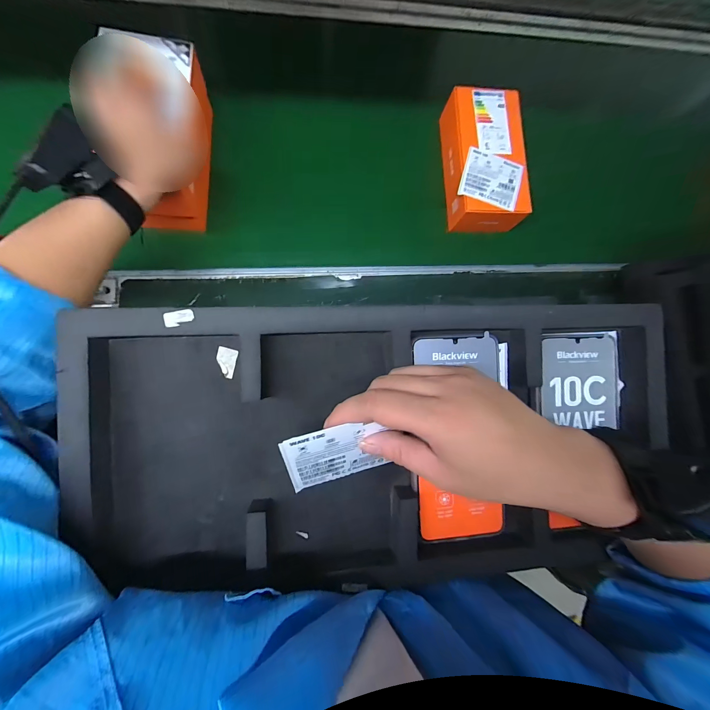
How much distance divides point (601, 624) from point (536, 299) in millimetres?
403

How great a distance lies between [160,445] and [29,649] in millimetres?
115

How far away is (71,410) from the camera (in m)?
0.209

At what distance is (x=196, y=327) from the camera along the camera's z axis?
22.1 centimetres

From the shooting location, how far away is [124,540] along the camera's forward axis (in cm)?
23.1

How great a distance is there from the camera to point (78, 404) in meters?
0.209

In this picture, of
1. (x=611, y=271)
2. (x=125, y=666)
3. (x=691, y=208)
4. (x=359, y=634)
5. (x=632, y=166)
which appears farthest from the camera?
(x=632, y=166)

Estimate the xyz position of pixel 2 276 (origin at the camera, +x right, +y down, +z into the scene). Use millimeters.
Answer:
(-240, -53, 208)

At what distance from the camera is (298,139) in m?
0.668

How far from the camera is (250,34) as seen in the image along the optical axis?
1.918 ft

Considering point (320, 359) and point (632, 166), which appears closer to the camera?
point (320, 359)

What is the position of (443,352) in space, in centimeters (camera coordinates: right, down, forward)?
(7.5, -0.2, 25.8)

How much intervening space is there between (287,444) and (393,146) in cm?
64.3

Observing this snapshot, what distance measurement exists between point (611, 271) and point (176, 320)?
58.6 centimetres

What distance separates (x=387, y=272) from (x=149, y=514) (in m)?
0.384

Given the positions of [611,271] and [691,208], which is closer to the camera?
[611,271]

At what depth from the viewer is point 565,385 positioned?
0.890 ft

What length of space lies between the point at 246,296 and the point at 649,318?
1.430ft

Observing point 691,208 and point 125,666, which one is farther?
point 691,208

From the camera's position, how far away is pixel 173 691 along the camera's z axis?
0.139 metres

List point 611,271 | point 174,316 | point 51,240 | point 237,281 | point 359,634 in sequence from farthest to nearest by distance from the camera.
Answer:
point 611,271 > point 237,281 > point 51,240 > point 174,316 > point 359,634

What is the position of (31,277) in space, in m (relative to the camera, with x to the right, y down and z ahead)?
(-0.250, -0.060, 0.237)

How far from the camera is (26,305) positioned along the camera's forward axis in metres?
0.213
